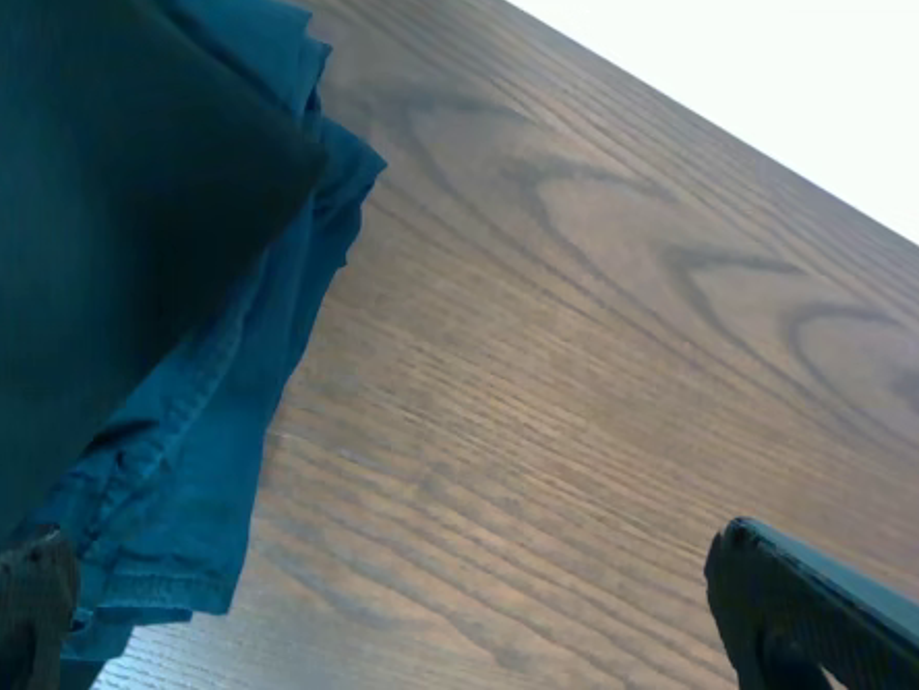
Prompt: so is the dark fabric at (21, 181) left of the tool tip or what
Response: Yes

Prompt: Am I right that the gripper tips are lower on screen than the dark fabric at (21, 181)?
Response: Yes.

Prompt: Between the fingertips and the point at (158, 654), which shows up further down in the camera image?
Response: The point at (158, 654) is further down in the camera image.

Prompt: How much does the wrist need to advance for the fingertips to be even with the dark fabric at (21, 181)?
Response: That'd be 10.9 cm.

